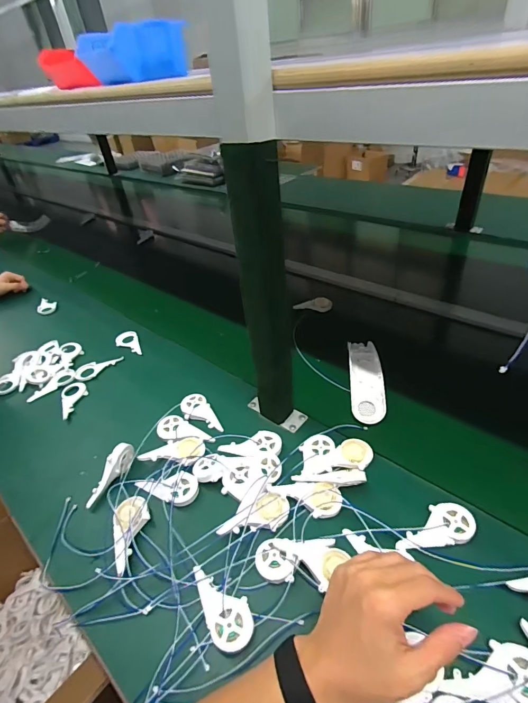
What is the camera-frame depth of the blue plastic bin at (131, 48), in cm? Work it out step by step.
Edges: (75, 56), (185, 45)
Physical size across the view ≈ 17.1 cm
Size in the image = √((185 - 75)² + (56 - 45)²) = 111 px
Focal length ≈ 370 px
Depth = focal length · physical size / size in the image = 370 · 17.1 / 111 = 57.0 cm
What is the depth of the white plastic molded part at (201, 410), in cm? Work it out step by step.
Edges: (197, 393), (219, 432)
Physical size across the view ≈ 7.5 cm
Size in the image = √((219 - 197)² + (432 - 393)²) = 45 px
Depth = focal length · physical size / size in the image = 370 · 7.5 / 45 = 61.7 cm
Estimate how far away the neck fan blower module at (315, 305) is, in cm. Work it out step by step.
Edges: (293, 306), (332, 306)
Physical size across the view ≈ 9.2 cm
Size in the image = 332 - 293 = 39 px
Depth = focal length · physical size / size in the image = 370 · 9.2 / 39 = 87.3 cm
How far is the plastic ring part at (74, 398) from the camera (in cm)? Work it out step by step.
Edges: (86, 385), (62, 415)
Physical size across the view ≈ 7.2 cm
Size in the image = √((86 - 62)² + (415 - 385)²) = 38 px
Depth = focal length · physical size / size in the image = 370 · 7.2 / 38 = 70.1 cm
